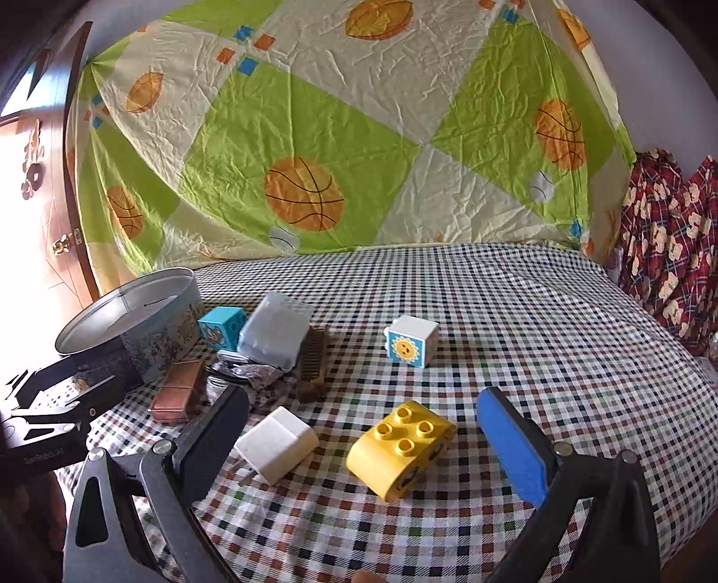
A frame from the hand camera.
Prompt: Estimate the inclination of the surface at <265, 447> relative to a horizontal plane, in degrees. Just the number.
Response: 1

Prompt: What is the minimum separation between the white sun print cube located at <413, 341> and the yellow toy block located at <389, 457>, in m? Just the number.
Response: 0.08

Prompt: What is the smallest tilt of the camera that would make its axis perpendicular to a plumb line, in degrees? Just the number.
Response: 25

